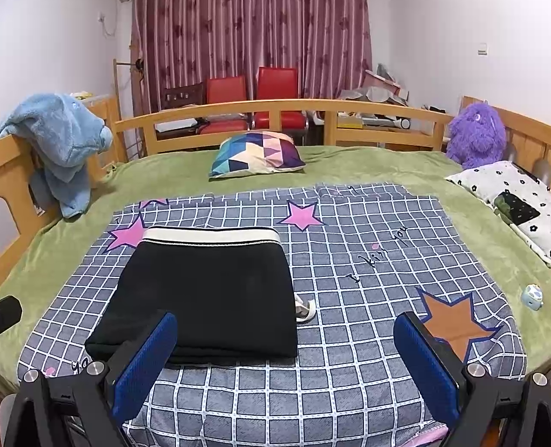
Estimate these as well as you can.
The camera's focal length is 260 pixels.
<question>Is the spot at (461, 324) farther from the camera than the spot at (259, 31), or is it the other way around?</question>
<answer>The spot at (259, 31).</answer>
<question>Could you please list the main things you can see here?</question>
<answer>I can see a bed with a wooden frame, a checked blanket, a folded black cloth item, pillows, a fluffy purple item, a light blue fabric item, red chairs and curtains.</answer>
<question>Measure how far the purple plush toy at pixel (475, 134) and the spot at (70, 189) are from each other.</question>
<answer>177.4 centimetres.</answer>
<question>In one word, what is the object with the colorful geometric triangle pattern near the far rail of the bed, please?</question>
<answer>Pillow</answer>
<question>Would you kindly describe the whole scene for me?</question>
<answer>A bedroom is seen from above a large bed with a wooden frame, covered by a green sheet and a dark checked blanket decorated with stars. A folded black cloth item lies on the blanket, with pillows nearer the edges of the bed. Behind the bed are red chairs and patterned curtains, and two gripper fingers with blue pads reach in from the bottom.</answer>
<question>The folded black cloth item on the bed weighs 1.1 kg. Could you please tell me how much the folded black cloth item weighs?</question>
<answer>1.1 kg</answer>
<question>camera to the spot at (70, 189) distance pls</question>
<answer>76.8 centimetres.</answer>
<question>How far off is the purple plush toy at pixel (475, 134) from whoever took this picture?</question>
<answer>96.5 centimetres.</answer>
